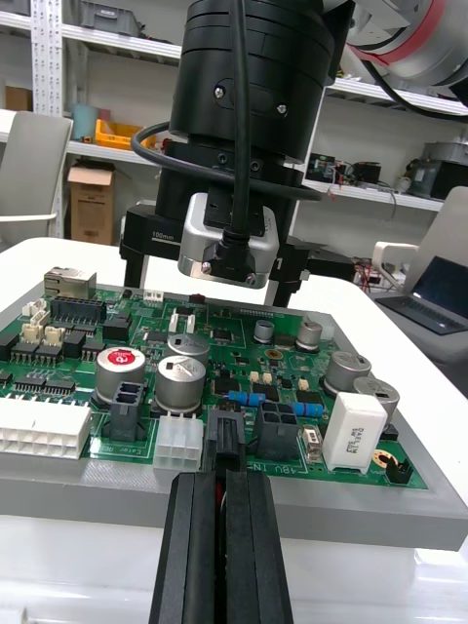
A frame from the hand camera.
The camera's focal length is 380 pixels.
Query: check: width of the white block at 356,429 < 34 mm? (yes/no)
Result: Yes.
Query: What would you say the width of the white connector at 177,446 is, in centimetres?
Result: Roughly 1.4 cm.
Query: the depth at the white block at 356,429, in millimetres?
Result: It's roughly 124 mm from the lens.
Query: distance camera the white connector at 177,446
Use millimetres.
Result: 117 mm or so.
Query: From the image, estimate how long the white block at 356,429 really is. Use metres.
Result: My estimate is 0.026 m.
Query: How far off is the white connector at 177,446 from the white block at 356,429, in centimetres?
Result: About 5.8 cm.
